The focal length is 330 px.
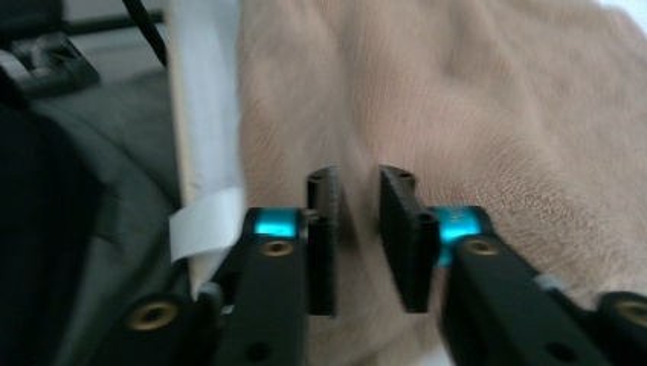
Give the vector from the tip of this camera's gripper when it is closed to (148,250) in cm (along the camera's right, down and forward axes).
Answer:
(-16.1, 5.1, 17.7)

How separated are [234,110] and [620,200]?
0.924ft

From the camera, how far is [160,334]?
51 mm

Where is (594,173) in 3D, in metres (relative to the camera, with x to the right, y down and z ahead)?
(0.189, -0.007, 0.228)

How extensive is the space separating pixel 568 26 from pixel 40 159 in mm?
474

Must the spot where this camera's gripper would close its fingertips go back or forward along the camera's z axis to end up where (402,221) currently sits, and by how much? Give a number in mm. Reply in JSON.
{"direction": "back", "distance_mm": 24}

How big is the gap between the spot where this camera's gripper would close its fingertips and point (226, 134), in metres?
0.17

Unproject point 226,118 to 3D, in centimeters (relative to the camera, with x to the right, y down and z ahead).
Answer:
(-7.6, -5.2, 26.2)

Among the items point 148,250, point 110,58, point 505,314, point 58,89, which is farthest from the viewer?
point 110,58

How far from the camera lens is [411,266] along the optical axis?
0.277 feet

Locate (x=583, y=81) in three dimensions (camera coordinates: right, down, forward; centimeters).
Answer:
(21.9, -8.6, 27.5)

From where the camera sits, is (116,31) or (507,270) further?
(116,31)

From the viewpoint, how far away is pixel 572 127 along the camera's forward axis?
248mm

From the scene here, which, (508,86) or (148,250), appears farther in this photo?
(148,250)

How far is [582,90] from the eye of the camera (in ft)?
0.89

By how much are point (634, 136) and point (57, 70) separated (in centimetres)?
136.5

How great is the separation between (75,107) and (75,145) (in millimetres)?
70

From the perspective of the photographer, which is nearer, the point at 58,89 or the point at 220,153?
the point at 220,153

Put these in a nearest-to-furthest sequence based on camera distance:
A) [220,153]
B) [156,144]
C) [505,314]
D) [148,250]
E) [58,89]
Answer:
[505,314] < [220,153] < [148,250] < [156,144] < [58,89]

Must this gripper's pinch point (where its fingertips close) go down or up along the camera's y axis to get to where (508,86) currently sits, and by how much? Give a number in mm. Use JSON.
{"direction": "up", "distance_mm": 82}

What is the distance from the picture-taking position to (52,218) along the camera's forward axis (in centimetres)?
25.3

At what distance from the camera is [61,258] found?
0.827ft

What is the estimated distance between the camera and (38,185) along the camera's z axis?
9.99 inches

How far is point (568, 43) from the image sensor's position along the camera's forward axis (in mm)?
296

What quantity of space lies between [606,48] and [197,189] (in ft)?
1.22

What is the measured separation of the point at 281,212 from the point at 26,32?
0.43 metres

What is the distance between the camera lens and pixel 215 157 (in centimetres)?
24.4
